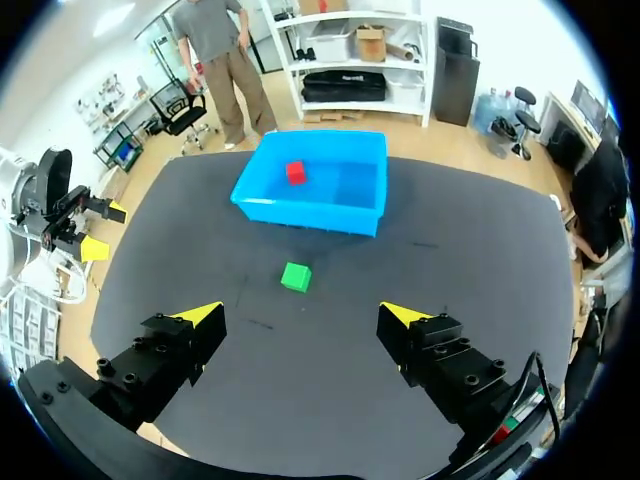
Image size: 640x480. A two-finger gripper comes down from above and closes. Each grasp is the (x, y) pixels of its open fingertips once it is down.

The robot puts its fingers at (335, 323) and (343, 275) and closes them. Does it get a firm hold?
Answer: No

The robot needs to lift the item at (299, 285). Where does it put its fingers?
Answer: [[277, 297], [323, 265]]

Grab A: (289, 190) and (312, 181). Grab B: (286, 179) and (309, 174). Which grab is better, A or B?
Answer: B

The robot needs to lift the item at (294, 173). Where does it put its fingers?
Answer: [[284, 180], [311, 173]]

